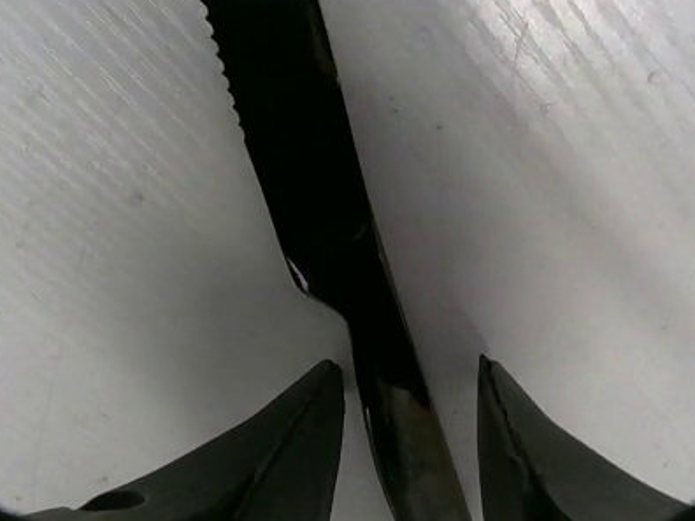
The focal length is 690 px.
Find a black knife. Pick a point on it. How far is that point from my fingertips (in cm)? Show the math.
Where the fingertips would meet: at (408, 375), depth ≈ 14.9 cm
Black knife: at (297, 130), depth ≈ 11.9 cm
Forward = object depth - fingertip depth = 11.9 - 14.9 = -3.0 cm
Right of the fingertips ≈ -1.8 cm
Down from the fingertips ≈ -4.6 cm
Straight-line distance = √(forward² + right² + down²) = √((-3.0)² + (-1.8)² + (-4.6)²) = 5.8 cm
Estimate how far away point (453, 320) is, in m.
0.139
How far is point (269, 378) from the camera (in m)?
0.142
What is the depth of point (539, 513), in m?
0.072
